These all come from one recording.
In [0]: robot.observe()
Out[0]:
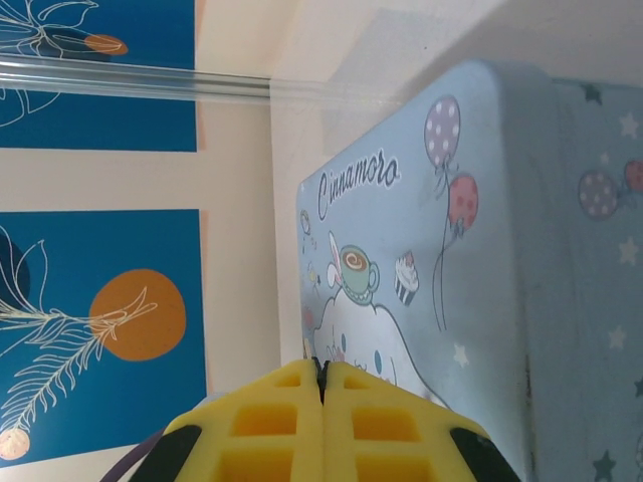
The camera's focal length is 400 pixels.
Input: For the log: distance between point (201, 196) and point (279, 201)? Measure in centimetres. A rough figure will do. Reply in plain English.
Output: It's about 18 centimetres.
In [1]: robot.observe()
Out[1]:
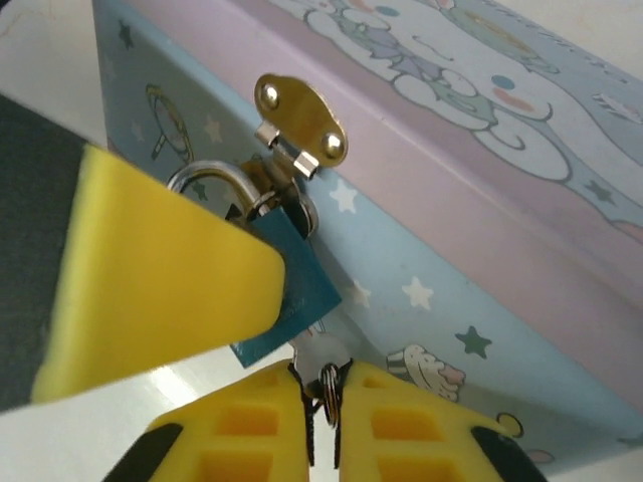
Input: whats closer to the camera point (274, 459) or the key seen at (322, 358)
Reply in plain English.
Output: Point (274, 459), it seems.
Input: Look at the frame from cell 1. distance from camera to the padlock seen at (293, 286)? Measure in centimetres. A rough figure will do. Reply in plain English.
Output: It's roughly 8 centimetres from the lens.
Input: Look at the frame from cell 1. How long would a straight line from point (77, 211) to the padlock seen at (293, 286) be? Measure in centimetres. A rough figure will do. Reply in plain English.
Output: Looks like 4 centimetres.
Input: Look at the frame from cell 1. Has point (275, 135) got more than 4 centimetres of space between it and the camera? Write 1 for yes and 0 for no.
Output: 1
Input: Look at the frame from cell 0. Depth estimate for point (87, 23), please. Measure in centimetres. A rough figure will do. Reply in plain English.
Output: Roughly 55 centimetres.
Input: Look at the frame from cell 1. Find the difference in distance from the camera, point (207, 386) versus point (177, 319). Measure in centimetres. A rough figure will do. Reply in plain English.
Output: I'd say 14 centimetres.
